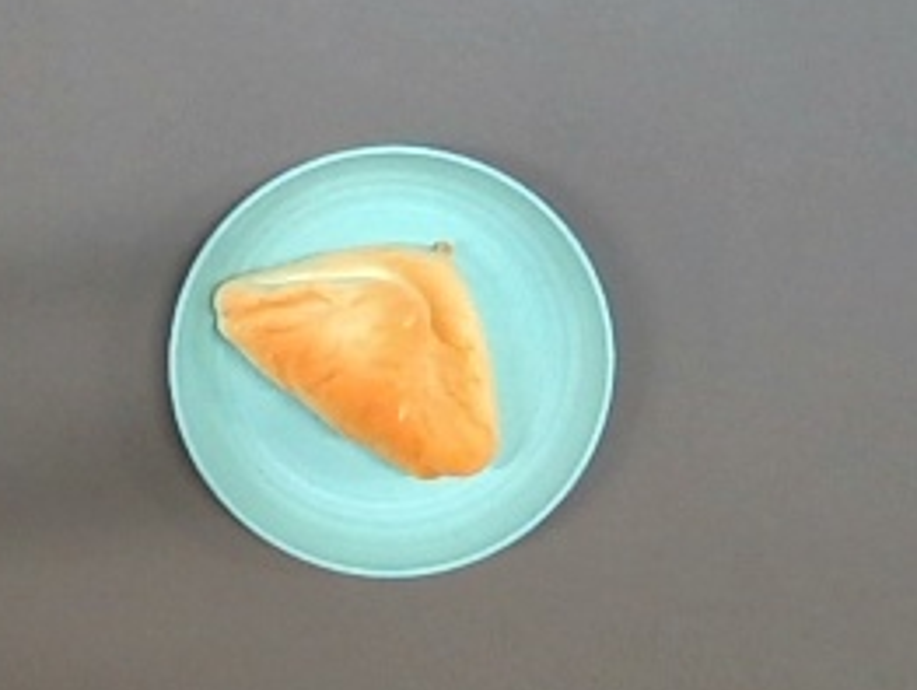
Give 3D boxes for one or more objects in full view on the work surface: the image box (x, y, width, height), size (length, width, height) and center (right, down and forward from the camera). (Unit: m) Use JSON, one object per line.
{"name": "light blue plate", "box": [168, 147, 448, 431], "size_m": [0.198, 0.196, 0.018], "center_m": [-0.031, 0.009, 0.626]}

